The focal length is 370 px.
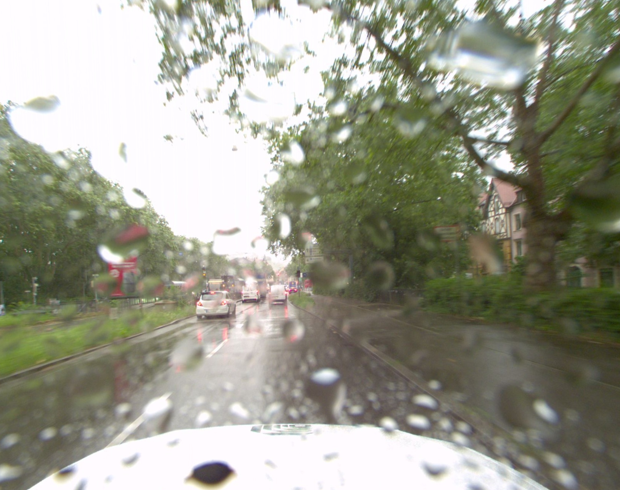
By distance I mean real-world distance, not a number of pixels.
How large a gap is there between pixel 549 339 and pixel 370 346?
390 cm

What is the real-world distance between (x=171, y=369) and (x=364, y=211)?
17488 mm

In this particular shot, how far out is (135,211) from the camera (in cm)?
5125

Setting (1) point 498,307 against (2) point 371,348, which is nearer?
(2) point 371,348

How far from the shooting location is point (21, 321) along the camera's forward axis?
18.9 metres

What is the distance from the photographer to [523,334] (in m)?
9.41

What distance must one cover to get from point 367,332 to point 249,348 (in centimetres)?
382

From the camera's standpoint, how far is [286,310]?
33738 millimetres

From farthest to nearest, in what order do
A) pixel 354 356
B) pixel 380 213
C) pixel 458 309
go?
pixel 380 213 > pixel 458 309 > pixel 354 356

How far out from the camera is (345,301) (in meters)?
30.7

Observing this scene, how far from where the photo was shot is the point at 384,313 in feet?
55.8

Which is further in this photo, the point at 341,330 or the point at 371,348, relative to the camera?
the point at 341,330

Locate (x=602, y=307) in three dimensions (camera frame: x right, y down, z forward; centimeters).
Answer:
(590, 129, 802)

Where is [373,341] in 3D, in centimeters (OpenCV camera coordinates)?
(160, 246, 946)

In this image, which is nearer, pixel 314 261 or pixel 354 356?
pixel 354 356

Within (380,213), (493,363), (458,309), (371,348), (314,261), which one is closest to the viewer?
(493,363)

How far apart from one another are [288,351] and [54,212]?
3715 centimetres

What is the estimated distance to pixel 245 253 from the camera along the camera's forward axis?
57115mm

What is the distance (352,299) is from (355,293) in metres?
1.18

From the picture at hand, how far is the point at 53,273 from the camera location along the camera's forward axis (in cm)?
4267

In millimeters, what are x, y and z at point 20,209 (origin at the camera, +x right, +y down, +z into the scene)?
(-25812, -3117, 31053)

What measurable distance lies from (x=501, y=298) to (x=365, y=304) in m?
12.8

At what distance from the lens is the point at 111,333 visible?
36.1 feet
